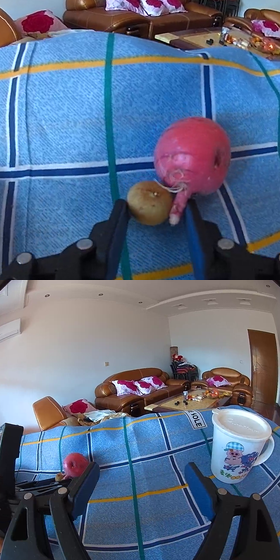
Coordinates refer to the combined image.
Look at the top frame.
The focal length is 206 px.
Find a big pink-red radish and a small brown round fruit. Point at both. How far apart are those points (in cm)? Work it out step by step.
Big pink-red radish: at (192, 155), depth ~ 11.4 cm
Small brown round fruit: at (150, 202), depth ~ 10.7 cm
Offset in the image plane ~ 3.4 cm
Depth offset = 11.4 - 10.7 = 0.7 cm
Total distance = sqrt(offset in the image plane**2 + depth offset**2) = sqrt(3.4**2 + 0.7**2) = 3.5 cm
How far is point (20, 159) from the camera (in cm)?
13.0
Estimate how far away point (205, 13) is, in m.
2.473
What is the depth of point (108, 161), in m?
0.147
